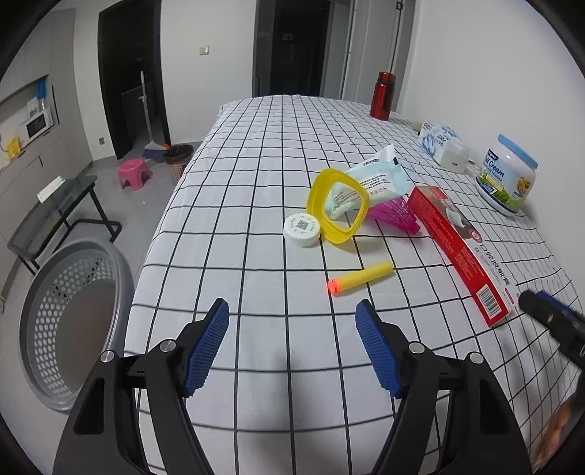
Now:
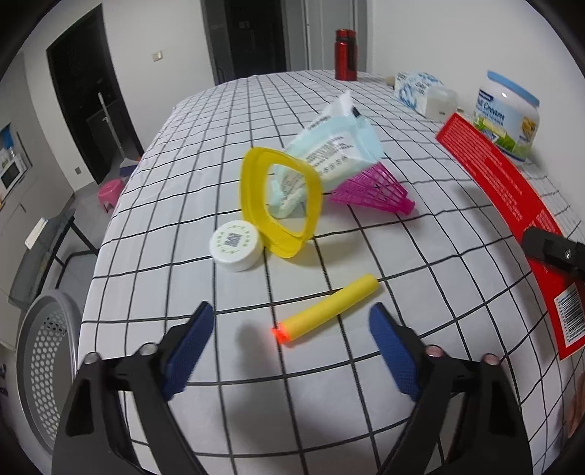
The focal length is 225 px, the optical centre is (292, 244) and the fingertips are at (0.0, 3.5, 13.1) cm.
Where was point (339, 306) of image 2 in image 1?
[367, 277]
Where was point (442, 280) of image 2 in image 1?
[432, 277]
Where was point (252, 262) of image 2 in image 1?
[313, 242]
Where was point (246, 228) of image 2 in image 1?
[312, 220]
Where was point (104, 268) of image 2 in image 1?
[176, 226]
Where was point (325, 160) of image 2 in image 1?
[372, 187]
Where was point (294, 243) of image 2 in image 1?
[341, 236]
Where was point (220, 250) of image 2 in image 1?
[293, 230]
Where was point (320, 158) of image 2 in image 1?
[369, 185]
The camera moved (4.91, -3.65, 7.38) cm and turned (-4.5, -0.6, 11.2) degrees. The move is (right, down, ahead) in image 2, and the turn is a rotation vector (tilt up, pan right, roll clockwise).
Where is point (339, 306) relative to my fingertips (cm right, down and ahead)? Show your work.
In image 1: (367, 277)
Lens distortion: small
Without the rotation = (367, 277) rotated by (4.5, 0.6, -11.2) degrees = (372, 244)
Parallax in y = 244 - 306 = -62 px
Pixels from centre = 244 - 244 = 0 px
Depth = (focal length · move down - pixels from centre · move ahead) / parallax = (225 · (-3.65) - 0 · 7.38) / (-62) = (-821.25 - 0) / (-62) = -821.25 / (-62) = 13.2 cm
Right of the camera ≈ 2.8 cm
Down from the camera ≈ 3.8 cm
From the fingertips = (right, down, depth) - fingertips = (2.8, 3.8, 13.2) - (0.0, 3.5, 13.1) = (2.8, 0.3, 0.1) cm
Between the fingers? maybe
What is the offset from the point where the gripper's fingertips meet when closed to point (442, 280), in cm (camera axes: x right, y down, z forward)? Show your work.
In image 1: (432, 277)
Lens distortion: too large to triangulate
Depth ≈ 13.6 cm
Right of the camera ≈ 10.9 cm
Down from the camera ≈ 2.6 cm
From the fingertips = (right, down, depth) - fingertips = (10.9, 2.6, 13.6) - (0.0, 3.5, 13.1) = (10.9, -0.9, 0.5) cm
Between the fingers? no
